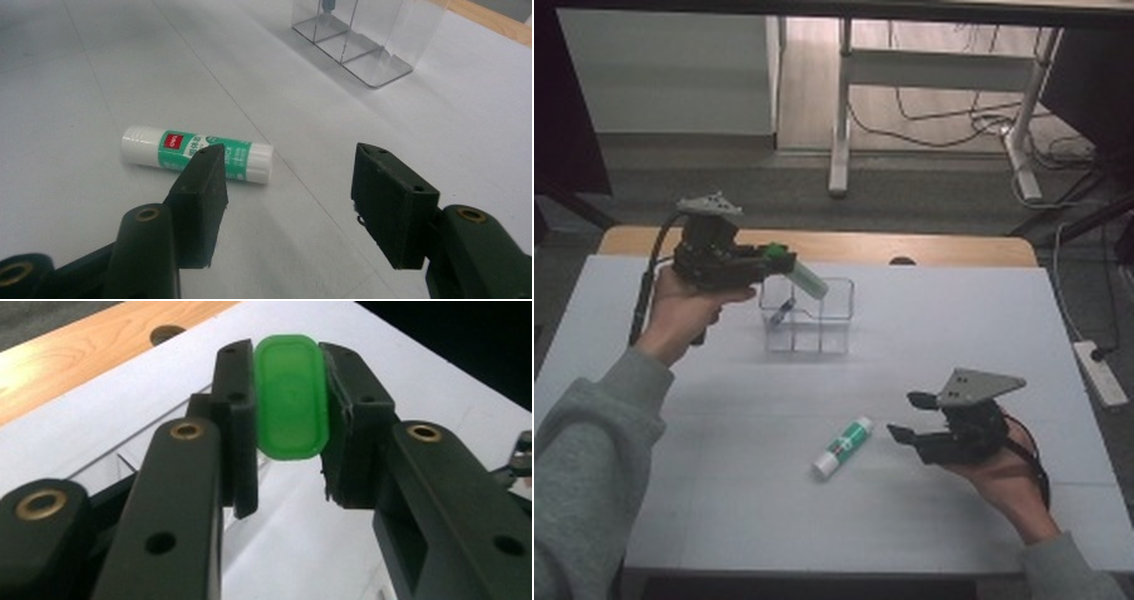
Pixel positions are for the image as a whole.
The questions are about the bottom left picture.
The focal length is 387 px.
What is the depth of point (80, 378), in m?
0.385
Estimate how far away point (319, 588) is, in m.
0.286
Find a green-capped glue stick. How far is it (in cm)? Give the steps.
Pixel: (290, 396)
Endpoints: (291, 335), (291, 460)
Span in the image = 460 − 335 = 125 px
True span ≈ 3.1 cm
Depth = focal length × true span / span in the image = 387 × 3.1 / 125 = 9.6 cm
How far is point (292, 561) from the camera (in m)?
0.295
